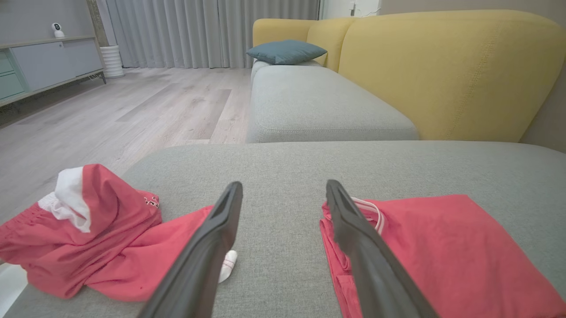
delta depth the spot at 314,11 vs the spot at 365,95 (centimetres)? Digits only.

225.8

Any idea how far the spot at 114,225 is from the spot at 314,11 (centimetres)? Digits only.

386.8

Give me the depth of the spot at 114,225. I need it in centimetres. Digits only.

22.4

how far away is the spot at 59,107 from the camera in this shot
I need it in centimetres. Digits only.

171.9

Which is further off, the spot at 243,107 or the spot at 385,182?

spot at 243,107

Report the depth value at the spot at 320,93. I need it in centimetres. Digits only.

85.7

